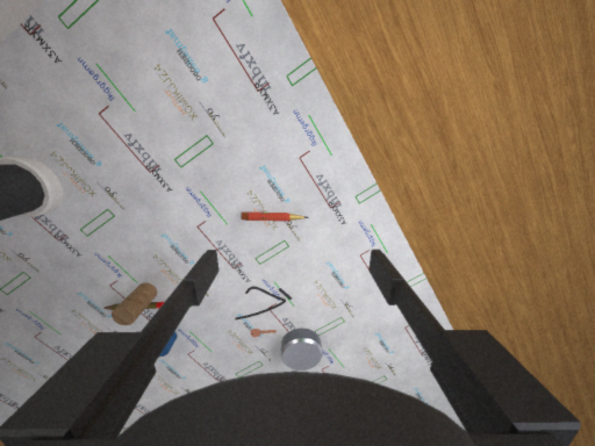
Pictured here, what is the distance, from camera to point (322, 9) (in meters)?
0.79

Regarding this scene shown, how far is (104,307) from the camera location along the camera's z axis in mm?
430

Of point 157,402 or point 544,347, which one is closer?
point 157,402

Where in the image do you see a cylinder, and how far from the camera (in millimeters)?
(134, 304), 372 millimeters

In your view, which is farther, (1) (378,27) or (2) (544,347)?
(2) (544,347)

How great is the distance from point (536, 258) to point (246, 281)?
1.50 meters

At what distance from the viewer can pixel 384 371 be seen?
1.734ft

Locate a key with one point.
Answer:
[258, 332]

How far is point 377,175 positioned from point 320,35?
0.56 m

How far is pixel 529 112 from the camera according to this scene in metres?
0.93

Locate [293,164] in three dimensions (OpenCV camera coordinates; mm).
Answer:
(-6, -93, 364)

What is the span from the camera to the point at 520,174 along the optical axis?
101.2cm

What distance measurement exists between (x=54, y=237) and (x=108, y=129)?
0.22 meters

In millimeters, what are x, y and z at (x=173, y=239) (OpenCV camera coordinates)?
(-215, 29, 397)

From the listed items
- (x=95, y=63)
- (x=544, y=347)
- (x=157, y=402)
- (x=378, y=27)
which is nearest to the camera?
(x=95, y=63)

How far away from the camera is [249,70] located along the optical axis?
318 mm

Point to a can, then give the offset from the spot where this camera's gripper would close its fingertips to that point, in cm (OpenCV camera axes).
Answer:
(301, 349), offset (1.0, 22.2, 29.4)

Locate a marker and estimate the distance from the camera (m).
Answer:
[270,216], 0.376 m

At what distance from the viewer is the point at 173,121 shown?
33.5cm

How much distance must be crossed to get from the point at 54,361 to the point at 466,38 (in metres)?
1.52

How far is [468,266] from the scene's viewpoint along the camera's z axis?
1161 mm
